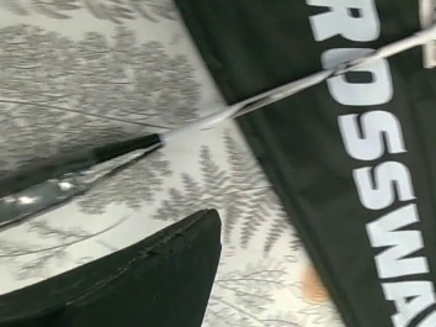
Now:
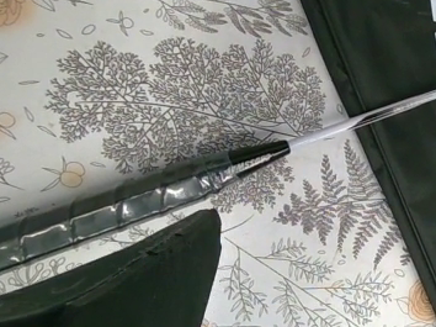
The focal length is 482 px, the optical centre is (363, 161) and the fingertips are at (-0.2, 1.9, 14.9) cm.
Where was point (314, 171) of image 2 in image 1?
[192, 163]
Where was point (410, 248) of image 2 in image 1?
[301, 233]
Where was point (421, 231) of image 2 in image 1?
[310, 215]
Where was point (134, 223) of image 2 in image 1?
out of view
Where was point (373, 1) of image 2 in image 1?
out of view
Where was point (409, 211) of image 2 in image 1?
[296, 197]
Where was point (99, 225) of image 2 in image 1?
out of view
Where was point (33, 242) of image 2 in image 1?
out of view
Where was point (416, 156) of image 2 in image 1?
[299, 141]
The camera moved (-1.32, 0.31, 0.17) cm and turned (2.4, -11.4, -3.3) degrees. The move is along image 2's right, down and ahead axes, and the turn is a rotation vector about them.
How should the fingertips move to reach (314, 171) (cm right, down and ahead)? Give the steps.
Match in image 1: (192, 163)
Lens distortion: small
Corrected for the turn = (192, 163) rotated by (-2.4, 11.4, 3.3) degrees = (294, 176)
Shift in x = 294 - 314 = -20 px
Pixels from centre = 294 - 363 = -69 px
Depth = (focal length * move right - pixels from centre * move ahead) / shift = (482 * (-1.32) - (-69) * 0.17) / (-20) = (-636.24 - (-11.73)) / (-20) = -624.51 / (-20) = 31.2 cm
Right of the camera = (x - centre x) * depth / focal length = (314 - 363) * 31.2 / 482 = -3.2 cm
Down from the camera = (y - centre y) * depth / focal length = (171 - 161) * 31.2 / 482 = 0.6 cm
Offset = (right, down, depth) - fingertips = (-3.2, 0.6, 31.2) - (-0.2, 1.9, 14.9) = (-3.0, -1.3, 16.3) cm
Between the fingers? no
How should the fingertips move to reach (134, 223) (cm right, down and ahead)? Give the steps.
Match in image 1: out of view, so can't triangulate
Estimated depth ≈ 26.3 cm
Right of the camera = (x - centre x) * depth / focal length = (134 - 363) * 26.3 / 482 = -12.5 cm
Down from the camera = (y - centre y) * depth / focal length = (223 - 161) * 26.3 / 482 = 3.4 cm
Offset = (right, down, depth) - fingertips = (-12.5, 3.4, 26.3) - (-0.2, 1.9, 14.9) = (-12.3, 1.5, 11.4) cm
Between the fingers? no
